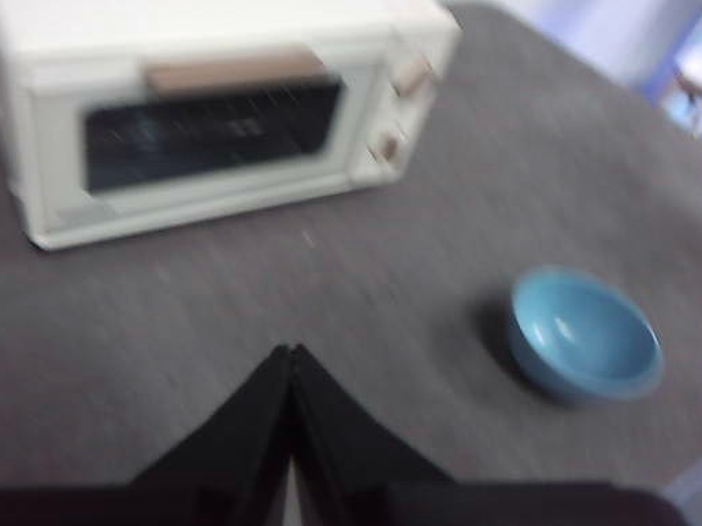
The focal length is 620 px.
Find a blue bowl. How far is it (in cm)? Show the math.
Position in the image: (585, 343)
Opposite edges: (509, 334), (653, 334)
Span in the image = 653 - 509 = 144 px
Physical span ≈ 11.6 cm
Distance from the camera = focal length * physical span / span in the image = 620 * 11.6 / 144 = 49.9 cm
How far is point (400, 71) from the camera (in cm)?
55.0
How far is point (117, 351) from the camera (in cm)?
47.4
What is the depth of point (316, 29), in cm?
47.8
